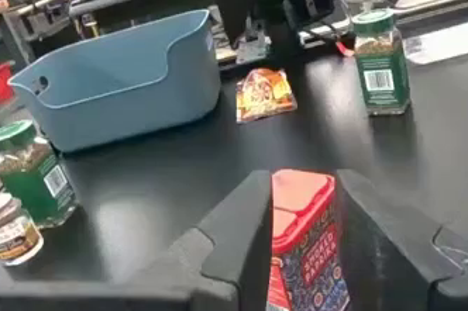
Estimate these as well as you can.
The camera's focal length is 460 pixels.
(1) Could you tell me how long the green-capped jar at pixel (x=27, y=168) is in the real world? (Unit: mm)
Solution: 114 mm
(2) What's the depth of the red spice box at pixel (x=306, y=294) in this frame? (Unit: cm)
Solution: 24.4 cm
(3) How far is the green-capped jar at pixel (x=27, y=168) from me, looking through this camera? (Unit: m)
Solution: 0.446 m
